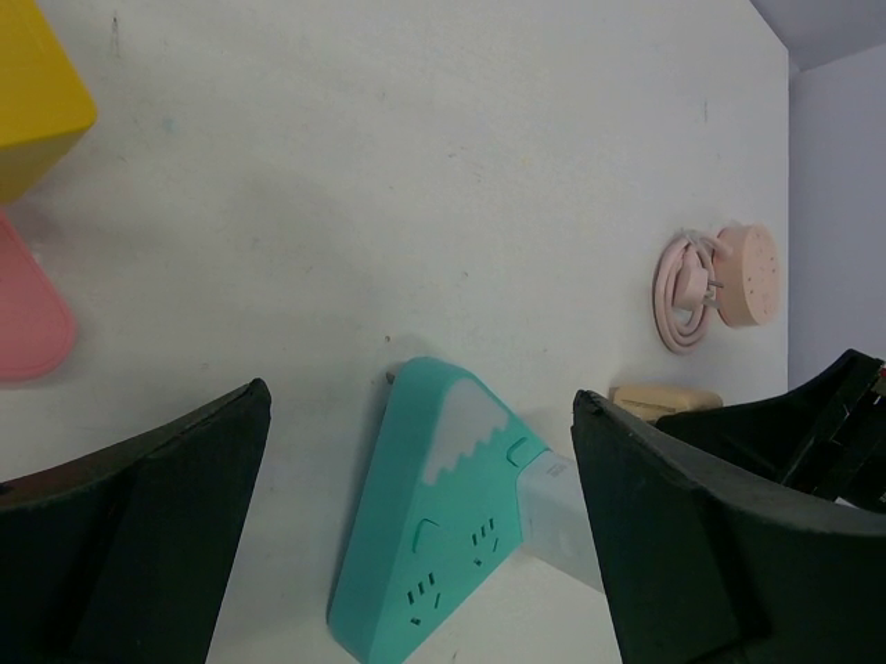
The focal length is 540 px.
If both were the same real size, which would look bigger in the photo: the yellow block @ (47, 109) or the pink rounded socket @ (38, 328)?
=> the yellow block
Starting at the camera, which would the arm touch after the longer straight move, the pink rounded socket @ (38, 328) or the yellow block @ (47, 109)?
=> the pink rounded socket
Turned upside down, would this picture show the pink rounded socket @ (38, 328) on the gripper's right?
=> yes
